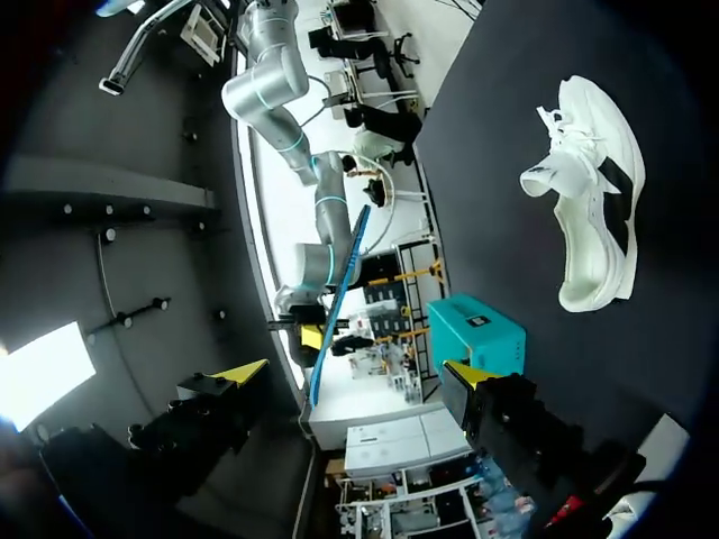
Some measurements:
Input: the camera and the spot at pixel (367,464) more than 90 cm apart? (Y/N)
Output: Y
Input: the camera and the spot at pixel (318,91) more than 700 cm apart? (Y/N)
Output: N
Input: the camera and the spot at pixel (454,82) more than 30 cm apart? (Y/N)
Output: Y
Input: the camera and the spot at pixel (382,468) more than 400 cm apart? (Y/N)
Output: N
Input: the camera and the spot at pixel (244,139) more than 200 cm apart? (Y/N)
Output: Y
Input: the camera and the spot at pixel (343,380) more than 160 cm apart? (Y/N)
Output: Y
